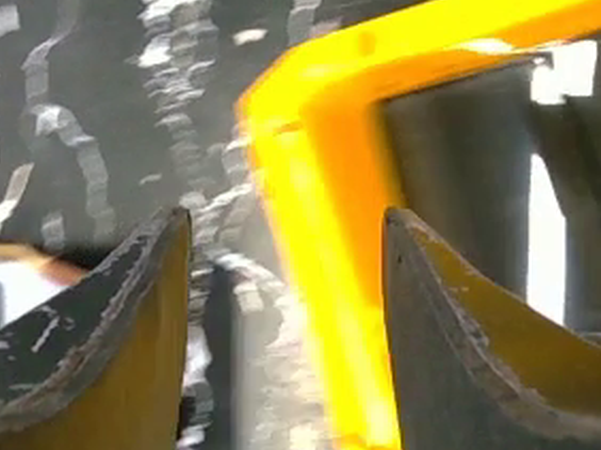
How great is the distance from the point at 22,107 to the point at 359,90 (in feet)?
0.50

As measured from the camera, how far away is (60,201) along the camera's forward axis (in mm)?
315

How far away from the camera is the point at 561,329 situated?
0.308 ft

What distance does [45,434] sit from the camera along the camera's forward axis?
0.07 metres

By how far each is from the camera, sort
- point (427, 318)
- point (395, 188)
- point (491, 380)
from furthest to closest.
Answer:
1. point (395, 188)
2. point (427, 318)
3. point (491, 380)

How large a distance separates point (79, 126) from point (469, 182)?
144 mm

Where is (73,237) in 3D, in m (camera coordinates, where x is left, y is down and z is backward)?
(0.085, 0.004, -0.315)

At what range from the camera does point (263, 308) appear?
0.29 m

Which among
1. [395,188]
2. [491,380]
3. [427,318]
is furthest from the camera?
[395,188]

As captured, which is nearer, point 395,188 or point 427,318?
point 427,318

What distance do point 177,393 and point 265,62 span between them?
163 millimetres

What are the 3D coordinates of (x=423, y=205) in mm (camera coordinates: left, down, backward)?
(-39, -7, -265)

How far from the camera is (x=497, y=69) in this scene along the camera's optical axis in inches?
9.83

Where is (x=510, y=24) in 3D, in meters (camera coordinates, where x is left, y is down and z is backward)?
(-0.045, -0.043, -0.176)

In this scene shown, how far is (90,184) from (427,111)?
0.13 meters

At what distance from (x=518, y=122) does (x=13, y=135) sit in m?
0.19

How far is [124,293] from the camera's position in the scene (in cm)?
10.5

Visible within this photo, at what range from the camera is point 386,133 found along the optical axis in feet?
0.87

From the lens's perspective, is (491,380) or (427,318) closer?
(491,380)

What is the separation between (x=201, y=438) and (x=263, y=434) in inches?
0.97

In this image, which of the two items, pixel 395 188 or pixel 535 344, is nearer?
pixel 535 344

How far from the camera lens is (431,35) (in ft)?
0.60

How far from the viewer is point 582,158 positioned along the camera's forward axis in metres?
0.24
